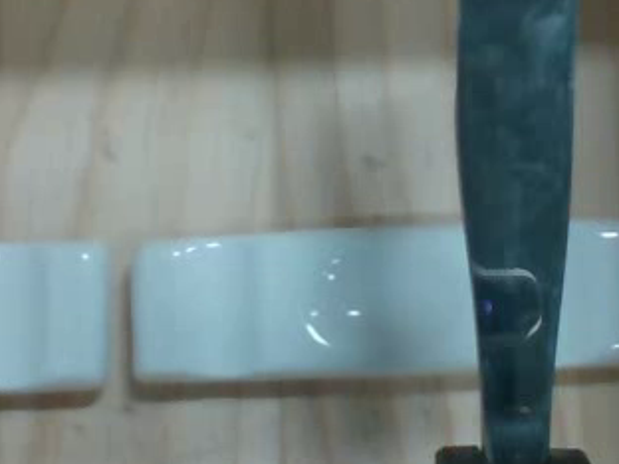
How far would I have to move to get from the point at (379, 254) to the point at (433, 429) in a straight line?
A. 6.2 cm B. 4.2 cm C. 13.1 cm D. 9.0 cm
B. 4.2 cm

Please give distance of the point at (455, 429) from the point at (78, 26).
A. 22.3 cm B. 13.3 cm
B. 13.3 cm

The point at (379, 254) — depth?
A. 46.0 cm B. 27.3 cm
B. 27.3 cm

